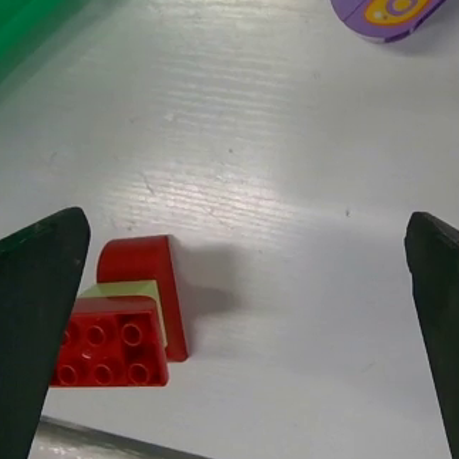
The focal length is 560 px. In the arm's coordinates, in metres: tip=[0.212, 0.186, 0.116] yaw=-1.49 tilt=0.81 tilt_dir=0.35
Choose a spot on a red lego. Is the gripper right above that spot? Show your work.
Red lego: pixel (112, 347)
Spot straight below the gripper: (320, 173)
Offset right in the image ≈ -0.070 m
Offset up in the image ≈ -0.064 m
Image right, in the arm's axes = (cos(yaw), sin(yaw)) = (cos(-1.49), sin(-1.49)) = (0.081, -0.997)
Image up, in the arm's axes = (-sin(yaw), cos(yaw)) = (0.997, 0.081)
Move = offset right × image right + offset up × image up = -0.070 × (0.081, -0.997) + (-0.064) × (0.997, 0.081) = (-0.069, 0.065) m
New position = tip + move = (0.212, 0.186) + (-0.069, 0.065) = (0.143, 0.251) m
Distance to move = √((-0.069)² + 0.065²) = 0.095 m
Lined up (within 0.02 m)? 0.095 ≥ 0.02, so no
